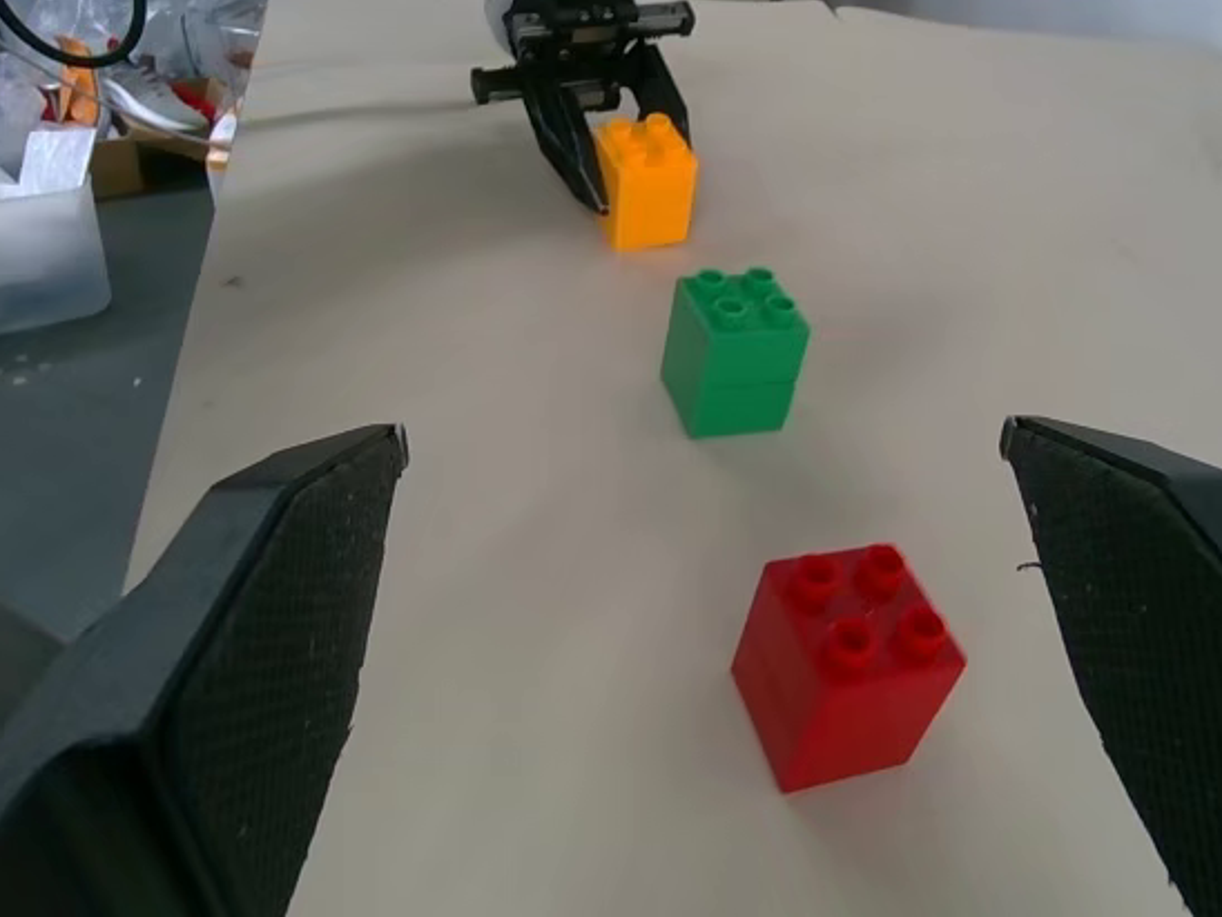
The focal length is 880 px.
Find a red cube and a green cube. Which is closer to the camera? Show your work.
Red cube: pixel (844, 661), depth ≈ 15.5 cm
Green cube: pixel (732, 349), depth ≈ 24.8 cm
Comparison: 15.5 < 24.8
Answer: red cube
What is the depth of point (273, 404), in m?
0.261
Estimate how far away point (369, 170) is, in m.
0.388
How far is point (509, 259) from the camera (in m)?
0.341
